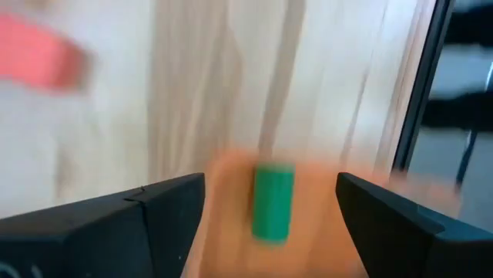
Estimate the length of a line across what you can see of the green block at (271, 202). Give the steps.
Real span: about 6.8 cm
Endpoints: (268, 244), (275, 163)
Apparent span = sqrt((275 - 268)^2 + (244 - 163)^2) = 81 px
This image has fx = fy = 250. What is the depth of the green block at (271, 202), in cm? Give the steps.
Distance from the camera = focal length * real span / apparent span = 250 * 6.8 / 81 = 21.0 cm
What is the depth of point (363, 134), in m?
0.227
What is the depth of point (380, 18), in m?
0.210
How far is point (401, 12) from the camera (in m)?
0.216
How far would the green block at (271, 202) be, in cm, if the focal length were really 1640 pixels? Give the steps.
Distance from the camera = focal length * real span / apparent span = 1640 * 6.8 / 81 = 137.7 cm
